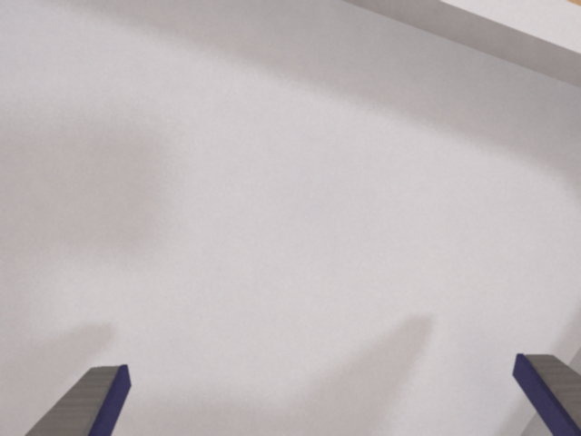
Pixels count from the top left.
(1) Depth of the bin at [290, 212] from the viewer? Answer in meters.
Solution: 0.150
(2) I'd like the distance from the camera to the spot at [348, 219]. Answer in meters.
Solution: 0.151
(3) how far apart the bin at [290, 212] and the spot at [167, 278]
Answer in meters.
Solution: 0.049
(4) I need to know: is the spot at [439, 275] nearer the camera than the spot at [120, 117] is? Answer yes or no.
Solution: No.
(5) How far is the spot at [349, 142] located from the spot at [439, 275]? Answer in meters.
Solution: 0.058
(6) Please tell me the depth of the spot at [408, 147] as seen from the camera. Answer in meters.
Solution: 0.143
